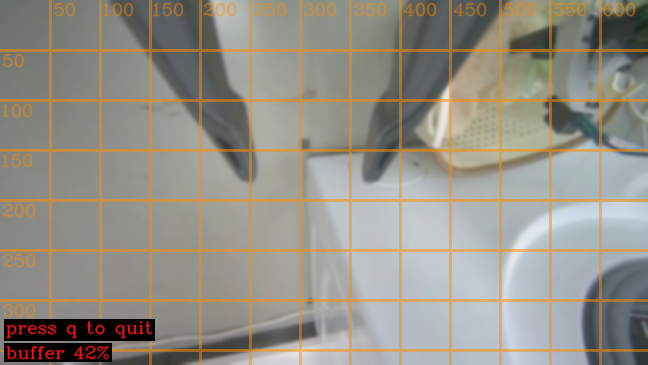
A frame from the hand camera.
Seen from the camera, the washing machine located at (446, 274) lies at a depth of 24 cm.
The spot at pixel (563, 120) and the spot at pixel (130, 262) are 72 cm apart.
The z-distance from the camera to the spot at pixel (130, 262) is 51 cm.
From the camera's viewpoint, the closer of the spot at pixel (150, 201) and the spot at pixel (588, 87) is the spot at pixel (588, 87).
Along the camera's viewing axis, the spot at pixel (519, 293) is 24 cm out.
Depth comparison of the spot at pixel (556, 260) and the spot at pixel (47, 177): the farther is the spot at pixel (47, 177).
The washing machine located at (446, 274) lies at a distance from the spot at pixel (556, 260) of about 14 cm.
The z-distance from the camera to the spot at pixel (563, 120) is 30 cm.
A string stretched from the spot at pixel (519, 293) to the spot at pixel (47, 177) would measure 64 cm.
